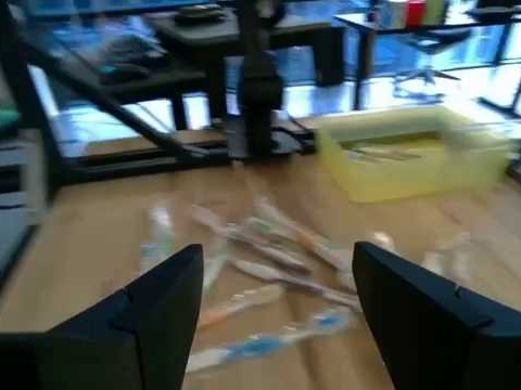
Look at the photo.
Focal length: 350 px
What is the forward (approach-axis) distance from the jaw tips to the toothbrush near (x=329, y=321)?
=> About 18.1 cm along the axis.
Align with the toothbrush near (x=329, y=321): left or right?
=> Hmm, right.
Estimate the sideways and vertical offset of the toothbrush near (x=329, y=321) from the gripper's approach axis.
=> You'd move 6.4 cm to the right and 18.1 cm down.
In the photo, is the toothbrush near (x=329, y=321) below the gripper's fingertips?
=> Yes.
